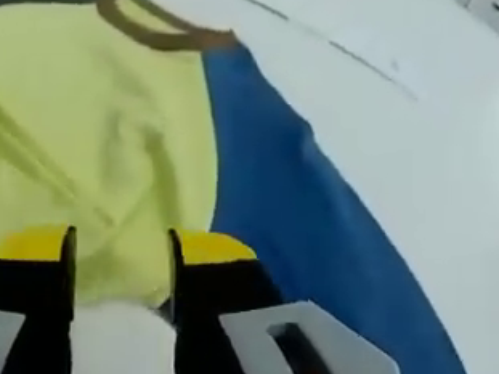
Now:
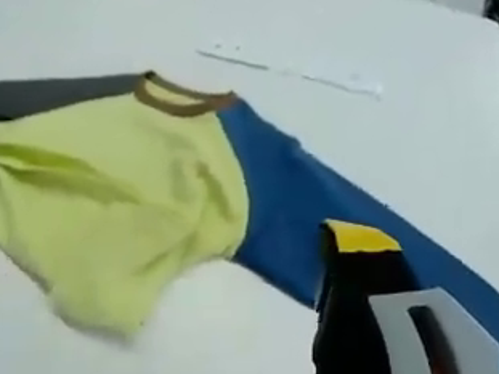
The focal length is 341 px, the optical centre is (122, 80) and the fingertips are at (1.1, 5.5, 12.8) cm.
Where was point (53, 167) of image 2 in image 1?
out of view
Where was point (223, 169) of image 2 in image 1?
[188, 143]
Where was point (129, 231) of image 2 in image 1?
[2, 205]
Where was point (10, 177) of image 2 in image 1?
out of view
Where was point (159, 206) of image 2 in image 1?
[66, 179]
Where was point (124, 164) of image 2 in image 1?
[38, 100]
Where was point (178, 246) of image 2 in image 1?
[90, 261]
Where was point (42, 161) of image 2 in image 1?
out of view
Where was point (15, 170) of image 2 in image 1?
out of view
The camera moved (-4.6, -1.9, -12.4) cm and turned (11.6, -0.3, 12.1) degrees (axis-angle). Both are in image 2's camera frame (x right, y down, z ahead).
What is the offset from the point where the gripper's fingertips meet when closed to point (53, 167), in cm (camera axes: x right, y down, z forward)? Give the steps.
Match in image 1: out of view, so can't triangulate
Depth by eye: about 32.3 cm
Right of the camera: about -6.8 cm
Down from the camera: about 8.6 cm
From the fingertips = (right, down, depth) - fingertips = (-6.8, 8.6, 32.3) - (1.1, 5.5, 12.8) = (-7.9, 3.1, 19.5) cm
Would the fingertips close on that exact spot? no
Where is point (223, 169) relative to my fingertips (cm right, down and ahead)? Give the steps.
Match in image 1: (188, 143)
Lens distortion: too large to triangulate
Depth by eye: about 30.2 cm
Right of the camera: about 9.5 cm
Down from the camera: about 8.4 cm
From the fingertips = (right, down, depth) - fingertips = (9.5, 8.4, 30.2) - (1.1, 5.5, 12.8) = (8.4, 2.9, 17.4) cm
Would the fingertips close on that exact spot? no
